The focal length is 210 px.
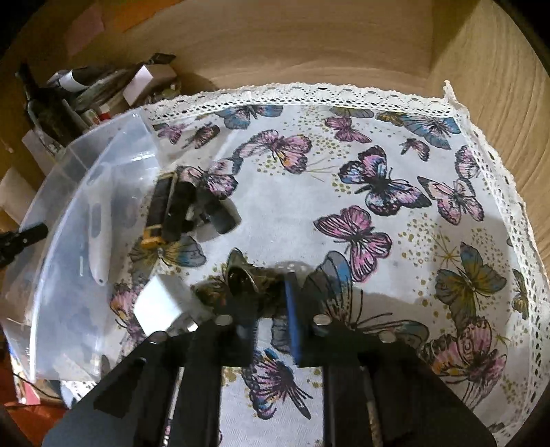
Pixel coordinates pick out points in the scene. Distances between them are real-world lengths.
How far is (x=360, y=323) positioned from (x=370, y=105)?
246mm

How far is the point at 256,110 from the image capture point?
0.239 meters

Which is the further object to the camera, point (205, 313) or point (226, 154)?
point (226, 154)

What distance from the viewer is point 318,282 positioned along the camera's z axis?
0.126 meters

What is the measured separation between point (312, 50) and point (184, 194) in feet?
0.936

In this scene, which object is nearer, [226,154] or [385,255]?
[385,255]

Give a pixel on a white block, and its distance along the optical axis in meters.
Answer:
(158, 303), 0.095 meters

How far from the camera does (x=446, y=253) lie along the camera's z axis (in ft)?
0.378

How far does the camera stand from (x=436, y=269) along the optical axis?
0.112m

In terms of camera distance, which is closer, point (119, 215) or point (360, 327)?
point (360, 327)

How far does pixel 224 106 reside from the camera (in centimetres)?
25.6

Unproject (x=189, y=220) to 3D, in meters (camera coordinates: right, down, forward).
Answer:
(-0.064, -0.006, 0.163)

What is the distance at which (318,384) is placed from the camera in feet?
0.301

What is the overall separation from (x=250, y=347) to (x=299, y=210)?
109 mm

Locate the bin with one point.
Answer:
(69, 193)

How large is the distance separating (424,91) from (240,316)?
1.338ft

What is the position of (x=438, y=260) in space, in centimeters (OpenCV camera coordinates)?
(12.0, 2.3, 11.4)

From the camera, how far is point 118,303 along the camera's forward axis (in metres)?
0.136

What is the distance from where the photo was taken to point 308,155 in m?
0.188
